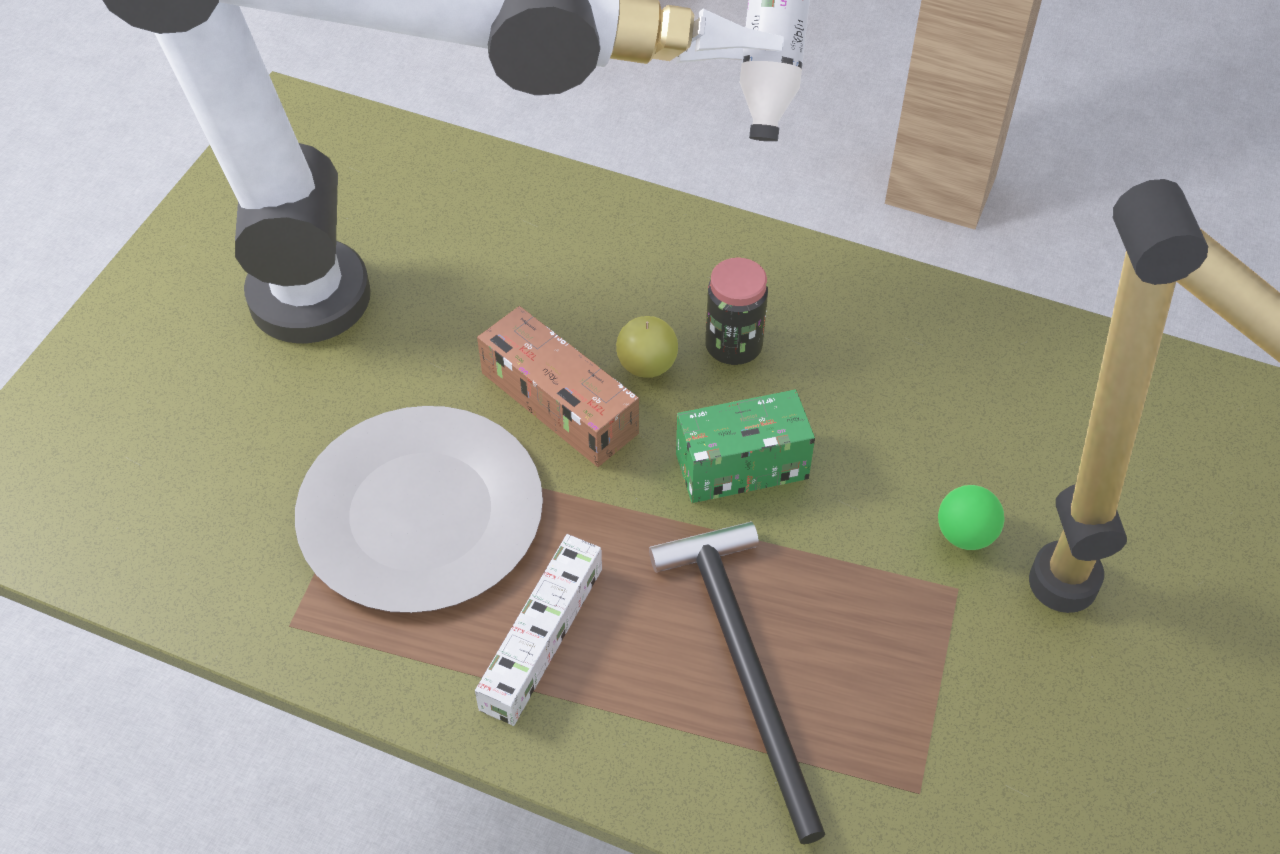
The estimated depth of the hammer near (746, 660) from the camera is 145 cm.
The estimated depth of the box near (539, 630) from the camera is 145 cm.
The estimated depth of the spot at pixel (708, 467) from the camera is 154 cm.
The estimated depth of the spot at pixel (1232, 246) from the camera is 297 cm.
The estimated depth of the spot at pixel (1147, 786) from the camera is 140 cm.
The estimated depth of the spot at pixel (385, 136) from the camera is 193 cm.
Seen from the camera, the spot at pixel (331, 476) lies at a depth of 160 cm.
